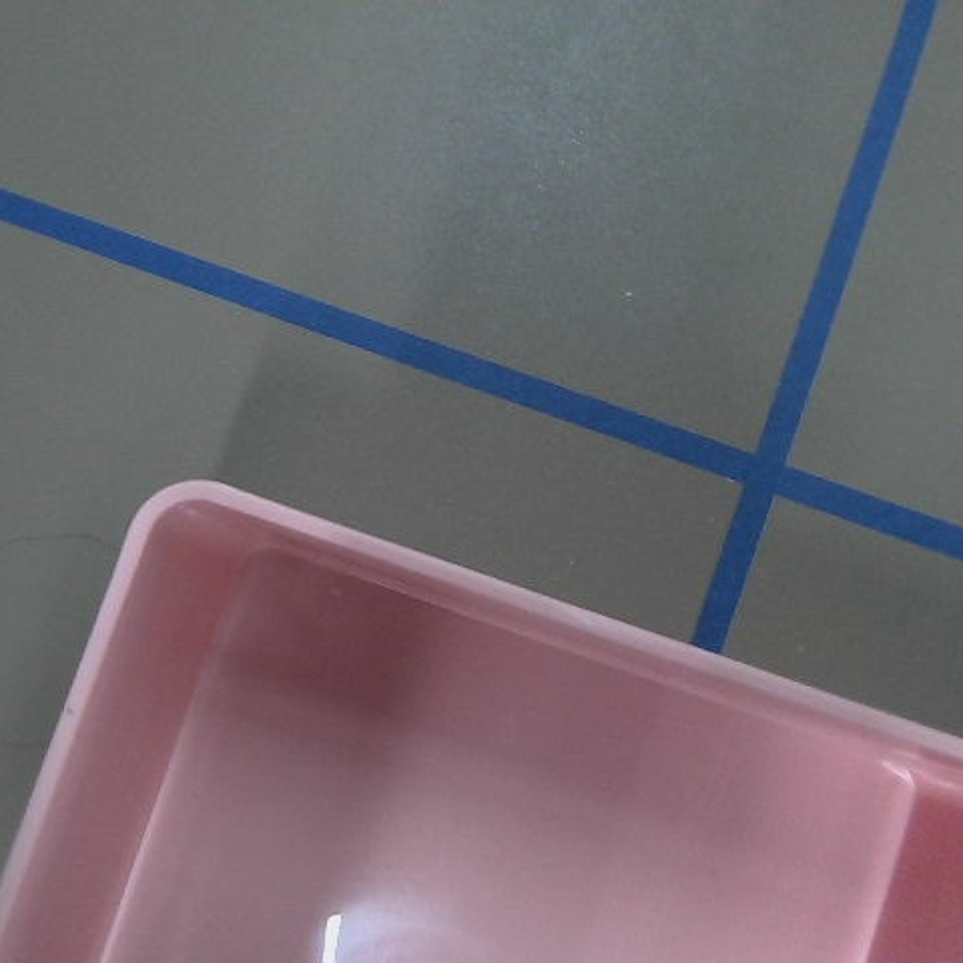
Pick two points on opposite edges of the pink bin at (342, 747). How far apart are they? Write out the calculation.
True size: about 17.5 cm
Opposite edges: (59, 722), (909, 722)
Size in the image = 909 - 59 = 850 px
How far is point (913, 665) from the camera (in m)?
0.291
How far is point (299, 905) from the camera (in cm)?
28.6
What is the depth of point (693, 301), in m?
0.301
